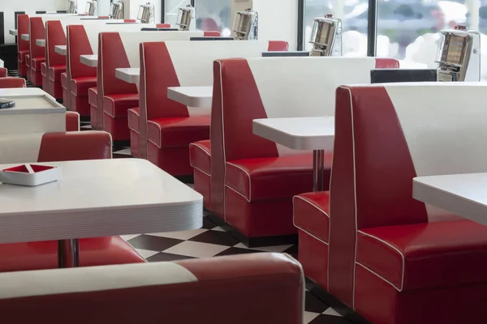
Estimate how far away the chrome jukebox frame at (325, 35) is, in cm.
560.9
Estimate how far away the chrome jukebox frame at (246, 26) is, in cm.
693.8
